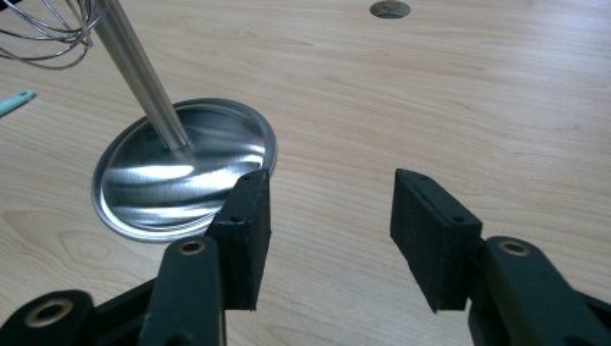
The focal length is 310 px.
### How far away does the pole at (139, 74) sit from the point where this was shot? Answer in m.
0.189 m

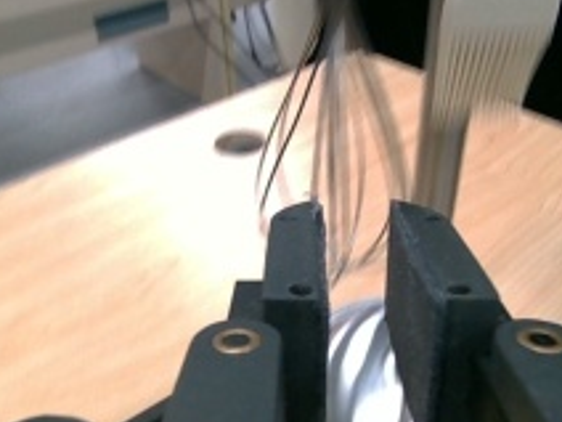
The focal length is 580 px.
### How far away does pixel (552, 147) sit from the point where this was shot? Answer in m.
0.526 m

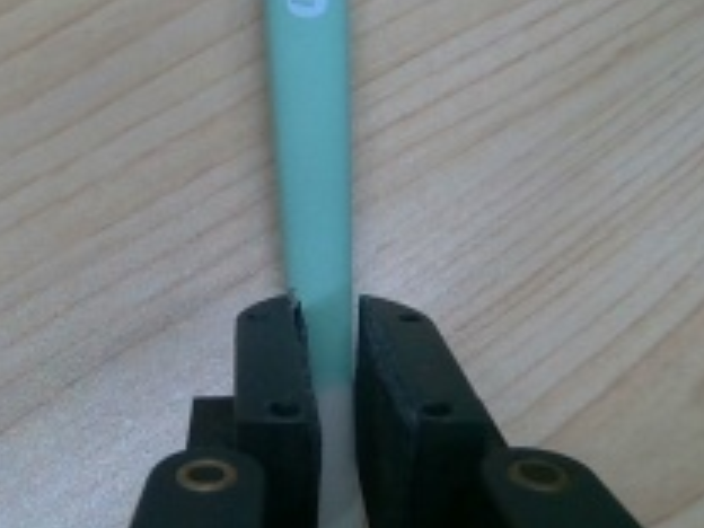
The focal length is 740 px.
### How far away does the handle at (313, 113) sit from the point where this was shot? Answer in m.
0.112 m

